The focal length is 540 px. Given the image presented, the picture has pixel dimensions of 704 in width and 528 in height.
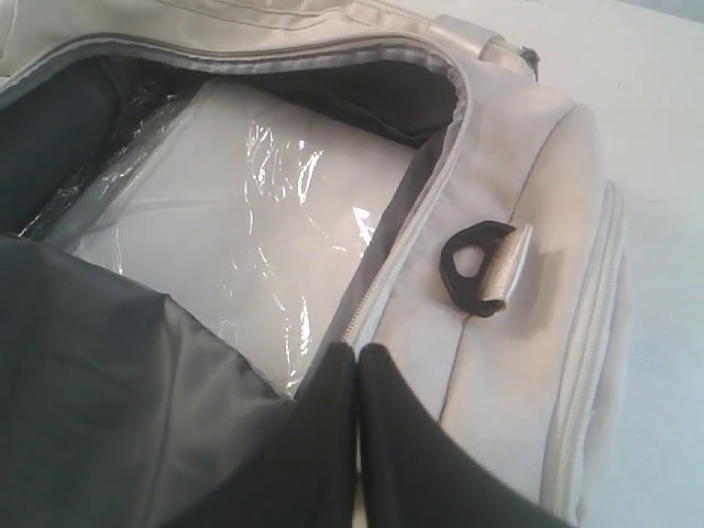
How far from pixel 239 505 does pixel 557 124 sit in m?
0.244

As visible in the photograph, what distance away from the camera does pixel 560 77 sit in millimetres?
521

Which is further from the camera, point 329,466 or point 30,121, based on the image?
point 30,121

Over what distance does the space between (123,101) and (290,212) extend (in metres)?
0.170

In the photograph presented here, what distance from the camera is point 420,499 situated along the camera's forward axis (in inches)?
2.51

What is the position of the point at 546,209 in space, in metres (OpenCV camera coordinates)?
(0.088, -0.015, 0.246)

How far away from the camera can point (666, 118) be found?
490 mm

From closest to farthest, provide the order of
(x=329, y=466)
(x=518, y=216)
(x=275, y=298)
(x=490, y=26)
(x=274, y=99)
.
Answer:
(x=329, y=466), (x=518, y=216), (x=275, y=298), (x=274, y=99), (x=490, y=26)

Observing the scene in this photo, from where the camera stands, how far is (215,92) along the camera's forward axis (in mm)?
447

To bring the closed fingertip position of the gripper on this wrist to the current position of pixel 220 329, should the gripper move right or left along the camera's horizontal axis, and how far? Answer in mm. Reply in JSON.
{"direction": "left", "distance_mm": 85}

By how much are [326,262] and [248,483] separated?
304 mm

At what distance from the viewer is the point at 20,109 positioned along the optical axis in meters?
0.354

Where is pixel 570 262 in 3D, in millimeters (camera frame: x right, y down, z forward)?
(93, 9, 231)

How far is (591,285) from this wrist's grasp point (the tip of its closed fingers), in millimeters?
143

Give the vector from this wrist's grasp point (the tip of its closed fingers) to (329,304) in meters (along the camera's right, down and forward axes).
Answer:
(-0.015, 0.007, 0.235)

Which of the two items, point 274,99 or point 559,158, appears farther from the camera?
point 274,99

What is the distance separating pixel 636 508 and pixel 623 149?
0.288m

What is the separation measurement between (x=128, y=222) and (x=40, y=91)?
0.102 m

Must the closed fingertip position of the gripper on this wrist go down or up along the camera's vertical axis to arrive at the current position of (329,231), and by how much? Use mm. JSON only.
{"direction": "up", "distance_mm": 41}

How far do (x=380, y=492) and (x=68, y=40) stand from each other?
0.375 meters

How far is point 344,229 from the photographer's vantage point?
1.248 feet

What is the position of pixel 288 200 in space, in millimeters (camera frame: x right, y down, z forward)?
(-45, -30, 394)

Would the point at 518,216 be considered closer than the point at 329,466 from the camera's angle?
No

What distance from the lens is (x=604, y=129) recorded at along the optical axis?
486mm

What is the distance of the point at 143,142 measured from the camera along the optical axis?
0.426m

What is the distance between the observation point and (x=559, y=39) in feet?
1.800

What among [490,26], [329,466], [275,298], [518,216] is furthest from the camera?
[490,26]
